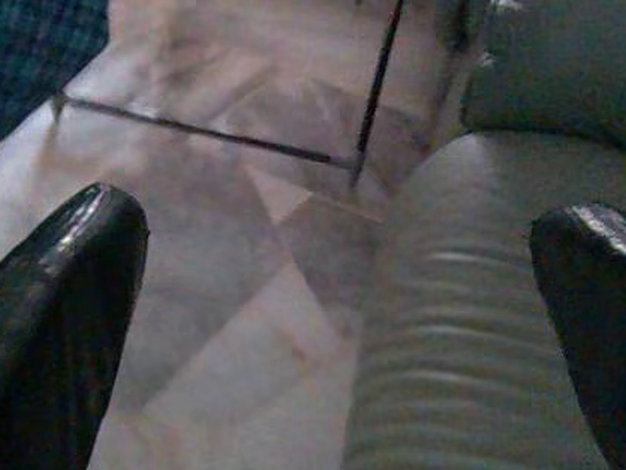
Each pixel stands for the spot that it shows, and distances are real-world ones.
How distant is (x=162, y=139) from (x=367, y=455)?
0.806m

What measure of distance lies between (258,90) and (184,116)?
0.535 feet

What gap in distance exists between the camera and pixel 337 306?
90.1 cm

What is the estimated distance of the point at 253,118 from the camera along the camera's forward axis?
114.0cm

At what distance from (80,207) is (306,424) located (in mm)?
748

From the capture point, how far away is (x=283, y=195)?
1020mm

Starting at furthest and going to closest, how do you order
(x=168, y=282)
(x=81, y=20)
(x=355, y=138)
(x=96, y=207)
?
(x=355, y=138)
(x=168, y=282)
(x=81, y=20)
(x=96, y=207)

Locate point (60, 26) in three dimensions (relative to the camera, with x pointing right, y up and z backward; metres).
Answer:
(-0.215, 0.178, -0.498)

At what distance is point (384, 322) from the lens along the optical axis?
44.7 centimetres

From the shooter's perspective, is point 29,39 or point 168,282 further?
point 168,282

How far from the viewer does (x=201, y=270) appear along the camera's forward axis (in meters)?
0.908

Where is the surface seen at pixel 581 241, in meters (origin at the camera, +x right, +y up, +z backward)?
(0.038, -0.001, -0.088)

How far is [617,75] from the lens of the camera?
467mm

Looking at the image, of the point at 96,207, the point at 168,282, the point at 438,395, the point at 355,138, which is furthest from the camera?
the point at 355,138

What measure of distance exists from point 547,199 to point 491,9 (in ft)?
0.576

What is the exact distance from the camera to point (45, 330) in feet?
0.212

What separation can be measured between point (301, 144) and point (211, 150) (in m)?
0.165

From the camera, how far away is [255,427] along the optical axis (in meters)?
0.782

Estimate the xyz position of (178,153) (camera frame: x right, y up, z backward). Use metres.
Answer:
(-0.236, 0.144, -1.054)

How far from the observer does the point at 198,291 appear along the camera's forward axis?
0.886m

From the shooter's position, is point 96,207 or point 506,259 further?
point 506,259

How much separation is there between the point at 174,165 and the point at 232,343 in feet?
1.155

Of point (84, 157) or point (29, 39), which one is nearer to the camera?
point (29, 39)
